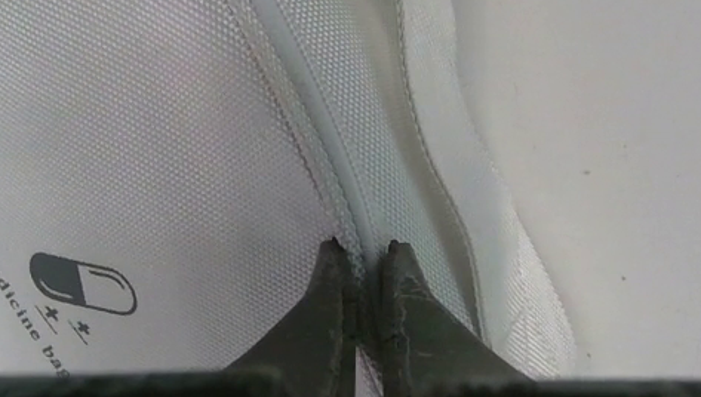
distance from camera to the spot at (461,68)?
0.209 m.

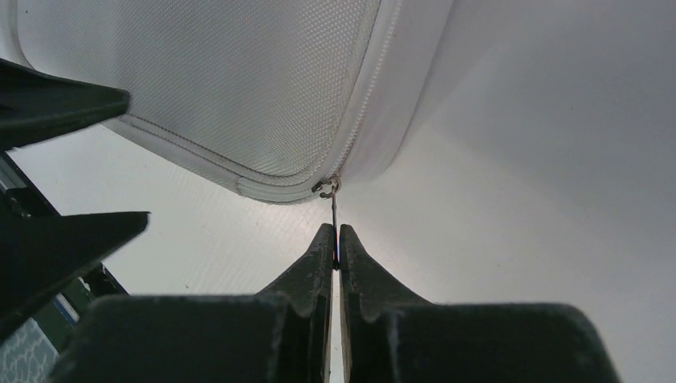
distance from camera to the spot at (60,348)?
0.414 m.

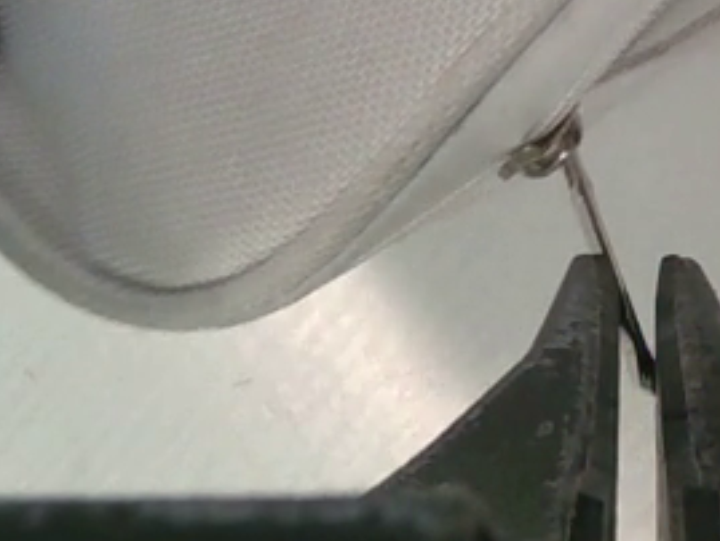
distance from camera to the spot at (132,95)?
0.166 m.

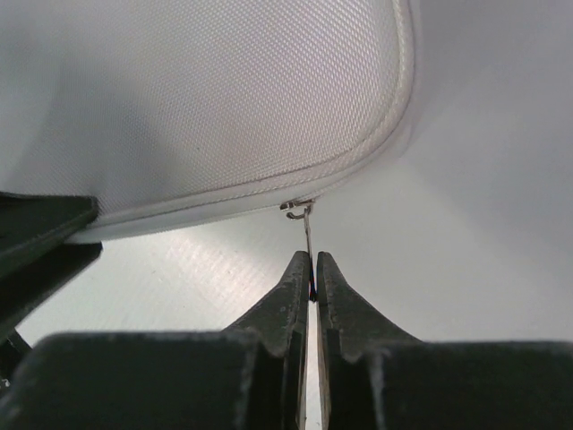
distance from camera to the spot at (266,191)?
0.149 m.

